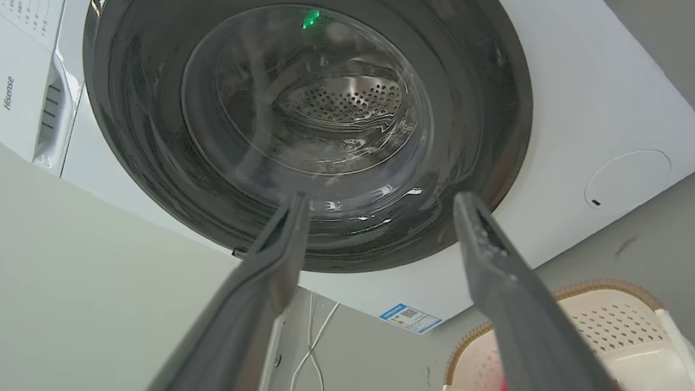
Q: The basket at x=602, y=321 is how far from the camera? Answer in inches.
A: around 17.2 inches
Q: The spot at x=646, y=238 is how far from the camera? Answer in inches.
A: around 20.1 inches
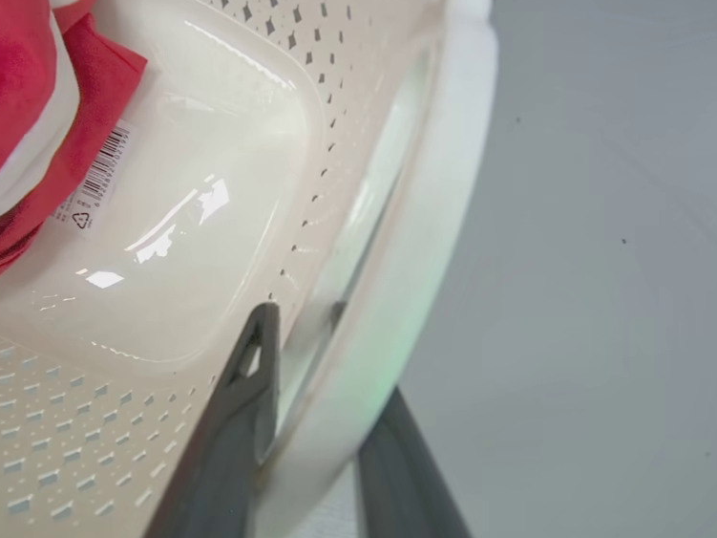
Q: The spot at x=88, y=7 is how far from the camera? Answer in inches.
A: around 8.7 inches
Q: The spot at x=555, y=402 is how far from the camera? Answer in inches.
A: around 10.8 inches
